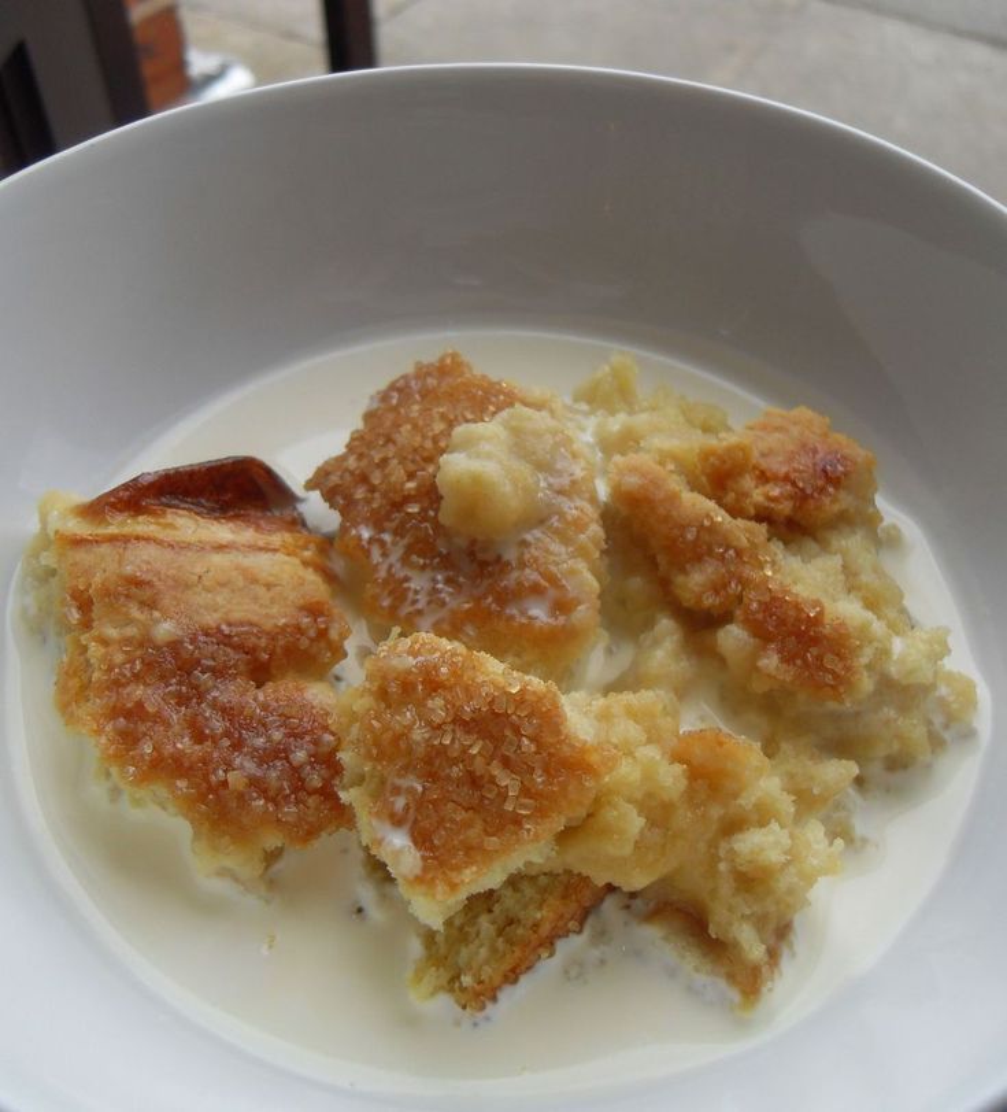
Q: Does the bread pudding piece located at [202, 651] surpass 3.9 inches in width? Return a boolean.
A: False
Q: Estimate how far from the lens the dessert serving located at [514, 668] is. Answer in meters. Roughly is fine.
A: 0.24 meters.
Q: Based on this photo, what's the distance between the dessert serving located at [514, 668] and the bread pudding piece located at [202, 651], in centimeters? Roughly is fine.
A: 4 centimeters.
